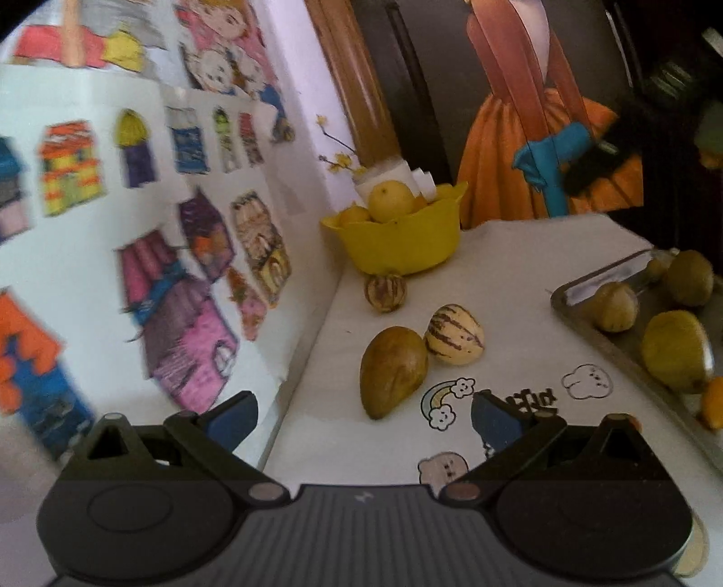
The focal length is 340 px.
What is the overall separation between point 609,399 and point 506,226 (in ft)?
1.377

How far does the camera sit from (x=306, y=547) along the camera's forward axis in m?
0.044

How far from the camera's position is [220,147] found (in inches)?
9.80

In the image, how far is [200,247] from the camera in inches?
8.26

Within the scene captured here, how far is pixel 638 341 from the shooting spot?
219mm

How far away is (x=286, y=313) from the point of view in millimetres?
318

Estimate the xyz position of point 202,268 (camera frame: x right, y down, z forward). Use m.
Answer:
(-0.110, -0.030, 0.209)

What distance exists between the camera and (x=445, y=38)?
56.6 centimetres

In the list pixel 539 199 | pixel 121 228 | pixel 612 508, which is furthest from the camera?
pixel 539 199

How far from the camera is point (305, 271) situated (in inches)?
15.31

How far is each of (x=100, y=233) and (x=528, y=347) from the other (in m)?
0.321

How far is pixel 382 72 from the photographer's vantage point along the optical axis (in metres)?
0.631

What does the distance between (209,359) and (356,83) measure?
505mm

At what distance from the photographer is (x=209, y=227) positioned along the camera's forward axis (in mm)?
224

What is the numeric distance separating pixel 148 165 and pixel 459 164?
720 mm

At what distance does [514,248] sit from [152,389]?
475 mm

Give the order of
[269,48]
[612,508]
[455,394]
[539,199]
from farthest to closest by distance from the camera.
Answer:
[539,199]
[269,48]
[455,394]
[612,508]

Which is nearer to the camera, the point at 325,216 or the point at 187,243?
the point at 187,243

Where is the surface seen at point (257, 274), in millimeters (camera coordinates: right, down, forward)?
(-92, -34, 280)

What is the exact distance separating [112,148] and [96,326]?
0.328 ft

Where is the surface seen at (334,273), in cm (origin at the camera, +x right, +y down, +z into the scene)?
(-4.4, -5.8, 49.7)

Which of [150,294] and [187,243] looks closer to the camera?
[150,294]

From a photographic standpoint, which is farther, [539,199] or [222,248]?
[539,199]
